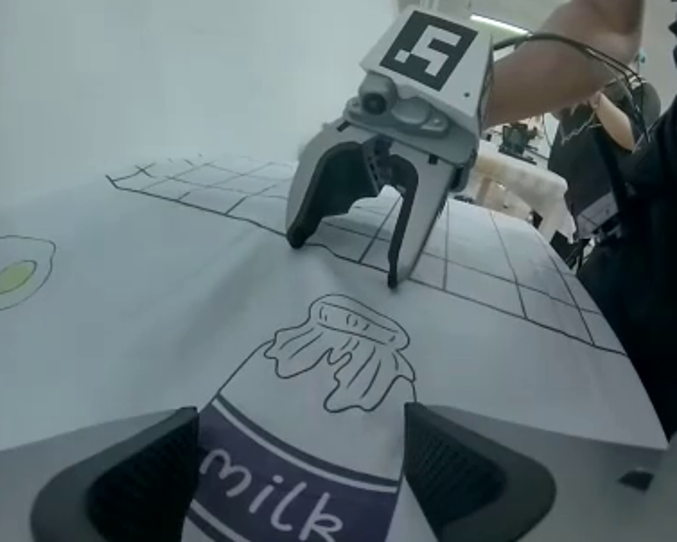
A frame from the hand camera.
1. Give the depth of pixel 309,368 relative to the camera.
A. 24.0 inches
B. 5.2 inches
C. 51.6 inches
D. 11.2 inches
B. 5.2 inches
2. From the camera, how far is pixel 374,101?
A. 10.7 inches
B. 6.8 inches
B. 6.8 inches
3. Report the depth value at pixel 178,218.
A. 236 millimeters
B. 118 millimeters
A. 236 millimeters
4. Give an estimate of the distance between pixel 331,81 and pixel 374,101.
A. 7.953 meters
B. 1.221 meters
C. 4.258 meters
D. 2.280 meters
B. 1.221 meters
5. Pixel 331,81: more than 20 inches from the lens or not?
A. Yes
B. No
A. Yes
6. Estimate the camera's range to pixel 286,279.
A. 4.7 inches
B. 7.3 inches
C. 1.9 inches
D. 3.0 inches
B. 7.3 inches
